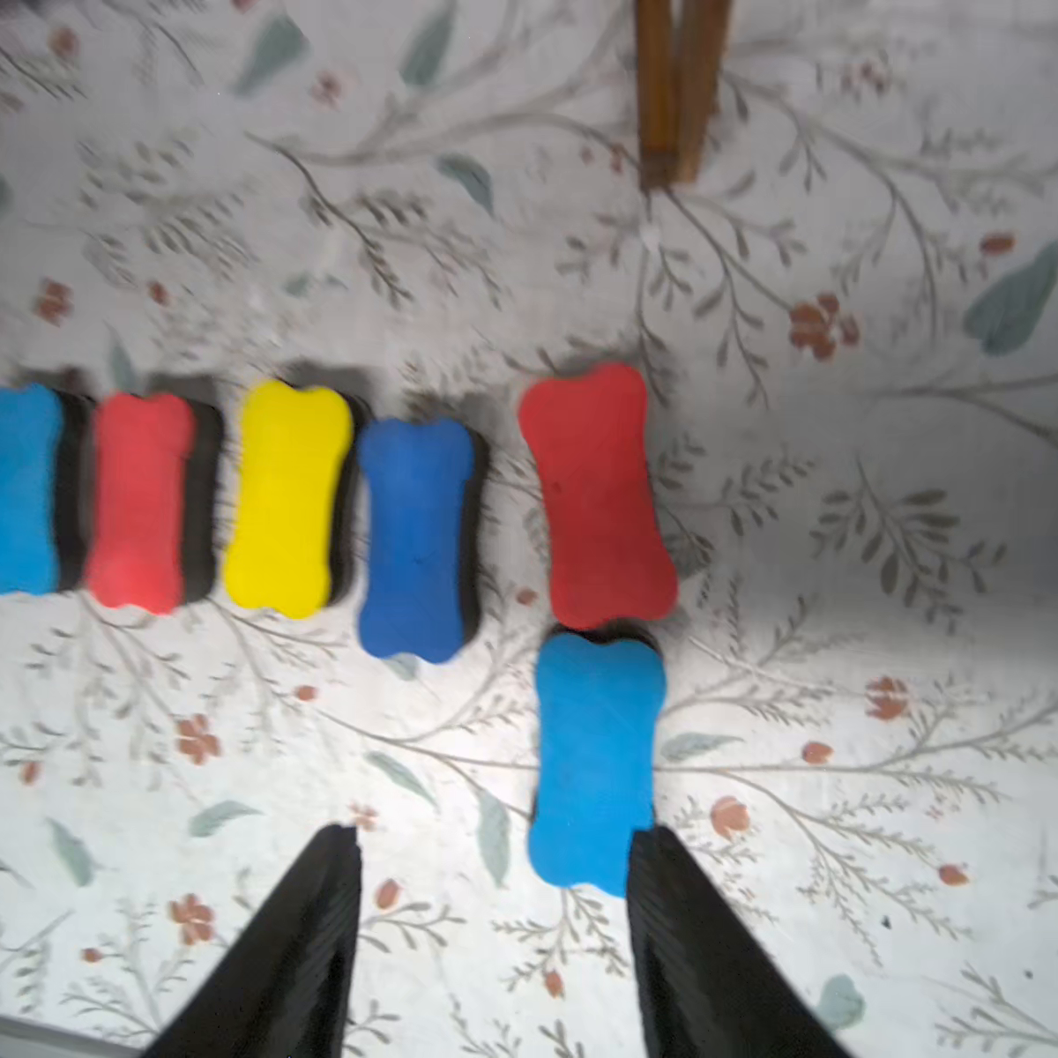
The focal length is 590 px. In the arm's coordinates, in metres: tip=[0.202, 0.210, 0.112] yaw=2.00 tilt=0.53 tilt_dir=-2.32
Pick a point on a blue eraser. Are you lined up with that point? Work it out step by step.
Blue eraser: at (599, 681)
Going straight down, the gripper lands at: (563, 708)
Offset right in the image: about 0.010 m
Offset up in the image: about 0.008 m
Image right, in the arm's axes = (cos(yaw), sin(yaw)) = (cos(2.00), sin(2.00)) = (-0.416, 0.909)
Image up, in the arm's axes = (-sin(yaw), cos(yaw)) = (-0.909, -0.416)
Move = offset right * image right + offset up * image up = 0.010 * (-0.416, 0.909) + 0.008 * (-0.909, -0.416) = (-0.011, 0.006) m
New position = tip + move = (0.202, 0.210) + (-0.011, 0.006) = (0.191, 0.216) m
Distance to move = sqrt((-0.011)^2 + 0.006^2) = 0.013 m
Lined up (within 0.02 m)? 0.013 < 0.02, so yes
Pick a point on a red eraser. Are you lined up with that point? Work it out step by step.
Red eraser: at (581, 416)
Going straight down, the gripper lands at: (563, 708)
Offset right in the image: about 0.006 m
Offset up in the image: about 0.081 m
Image right, in the arm's axes = (cos(yaw), sin(yaw)) = (cos(2.00), sin(2.00)) = (-0.416, 0.909)
Image up, in the arm's axes = (-sin(yaw), cos(yaw)) = (-0.909, -0.416)
Move = offset right * image right + offset up * image up = 0.006 * (-0.416, 0.909) + 0.081 * (-0.909, -0.416) = (-0.076, -0.028) m
New position = tip + move = (0.202, 0.210) + (-0.076, -0.028) = (0.126, 0.182) m
Distance to move = sqrt((-0.076)^2 + (-0.028)^2) = 0.081 m
Lined up (within 0.02 m)? 0.081 >= 0.02, so no
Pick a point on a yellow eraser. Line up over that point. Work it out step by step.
Yellow eraser: at (299, 424)
Going straight down, the gripper lands at: (563, 708)
Offset right in the image: about -0.085 m
Offset up in the image: about 0.082 m
Image right, in the arm's axes = (cos(yaw), sin(yaw)) = (cos(2.00), sin(2.00)) = (-0.416, 0.909)
Image up, in the arm's axes = (-sin(yaw), cos(yaw)) = (-0.909, -0.416)
Move = offset right * image right + offset up * image up = -0.085 * (-0.416, 0.909) + 0.082 * (-0.909, -0.416) = (-0.039, -0.111) m
New position = tip + move = (0.202, 0.210) + (-0.039, -0.111) = (0.163, 0.099) m
Distance to move = sqrt((-0.039)^2 + (-0.111)^2) = 0.118 m
Lined up to begin with (within 0.02 m)? 0.118 >= 0.02, so no
